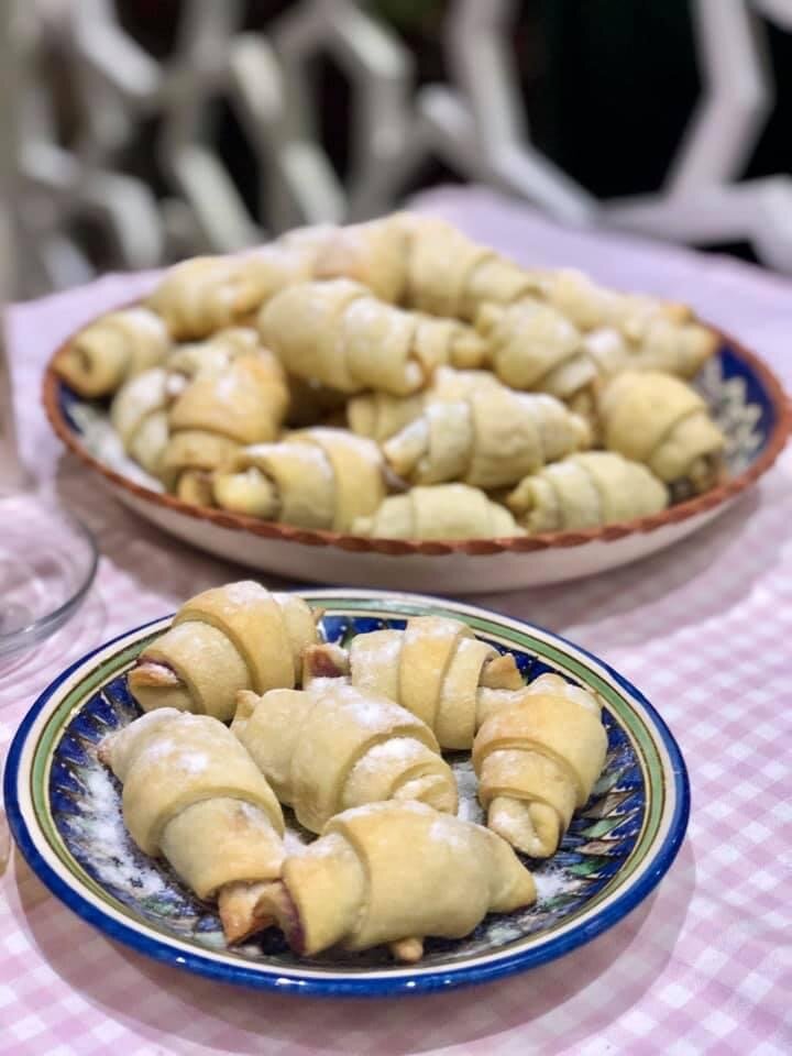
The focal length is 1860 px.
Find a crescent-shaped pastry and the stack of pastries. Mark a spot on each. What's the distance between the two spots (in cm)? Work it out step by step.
Crescent-shaped pastry: pixel (392, 882), depth ≈ 50.3 cm
Stack of pastries: pixel (403, 388), depth ≈ 73.1 cm
Difference in the image plane ≈ 15.0 cm
Depth difference = 73.1 - 50.3 = 22.8 cm
Straight-line distance = √(difference in the image plane² + depth difference²) = √(15.0² + 22.8²) = 27.3 cm
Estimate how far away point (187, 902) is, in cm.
52.6
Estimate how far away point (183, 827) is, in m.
0.523
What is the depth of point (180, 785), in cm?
52.4
